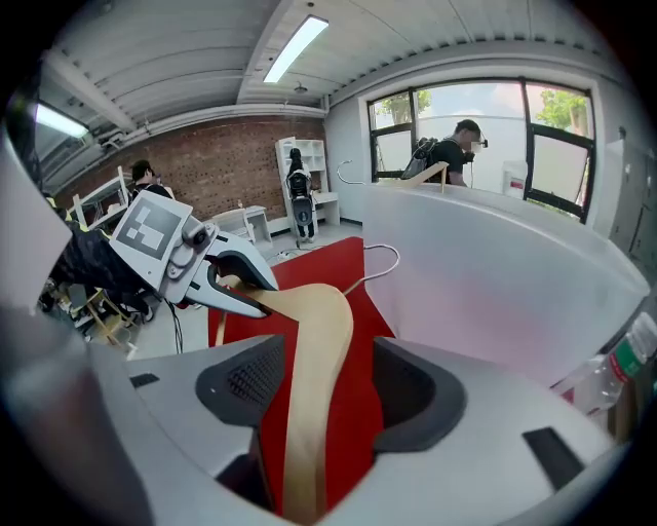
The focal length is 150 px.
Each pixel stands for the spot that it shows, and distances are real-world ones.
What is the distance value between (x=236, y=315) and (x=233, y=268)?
18.2cm

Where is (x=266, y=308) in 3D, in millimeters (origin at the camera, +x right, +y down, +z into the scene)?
(-72, 55, 171)

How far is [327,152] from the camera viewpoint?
3.26 m

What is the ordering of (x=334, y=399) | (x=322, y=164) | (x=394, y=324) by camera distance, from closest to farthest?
(x=334, y=399), (x=394, y=324), (x=322, y=164)

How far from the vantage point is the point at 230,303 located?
152mm

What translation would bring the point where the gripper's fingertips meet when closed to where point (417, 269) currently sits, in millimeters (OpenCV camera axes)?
(104, -44, 50)

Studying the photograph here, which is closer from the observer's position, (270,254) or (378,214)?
(378,214)

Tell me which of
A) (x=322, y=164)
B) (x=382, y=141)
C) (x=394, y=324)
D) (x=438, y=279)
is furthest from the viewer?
(x=322, y=164)

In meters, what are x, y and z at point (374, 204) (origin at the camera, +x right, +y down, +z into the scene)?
(0.067, -0.083, 0.217)

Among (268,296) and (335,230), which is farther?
(335,230)

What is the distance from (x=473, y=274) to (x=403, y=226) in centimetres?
8.8

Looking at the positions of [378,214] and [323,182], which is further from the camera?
[323,182]

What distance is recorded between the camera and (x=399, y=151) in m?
2.35

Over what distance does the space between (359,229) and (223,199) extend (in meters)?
2.79

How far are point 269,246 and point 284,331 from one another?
105.63 inches

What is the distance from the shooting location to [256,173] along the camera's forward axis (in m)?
2.67

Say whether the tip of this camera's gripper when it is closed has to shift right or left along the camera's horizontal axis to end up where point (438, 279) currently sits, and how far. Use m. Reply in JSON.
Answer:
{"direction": "right", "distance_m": 0.110}

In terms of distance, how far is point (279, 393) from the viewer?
180 millimetres

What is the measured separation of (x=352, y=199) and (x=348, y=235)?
945mm

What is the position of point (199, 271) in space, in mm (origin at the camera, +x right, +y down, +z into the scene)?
(-141, 11, 142)

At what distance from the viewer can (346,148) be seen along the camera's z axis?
285.4 centimetres

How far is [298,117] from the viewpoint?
2.64 metres

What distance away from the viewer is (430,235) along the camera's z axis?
124 millimetres

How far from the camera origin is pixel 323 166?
10.542 feet

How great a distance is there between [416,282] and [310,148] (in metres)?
3.66

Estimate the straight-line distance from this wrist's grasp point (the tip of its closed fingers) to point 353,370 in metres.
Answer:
0.15

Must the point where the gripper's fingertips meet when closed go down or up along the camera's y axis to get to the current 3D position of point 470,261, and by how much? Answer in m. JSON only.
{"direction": "up", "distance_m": 0.053}
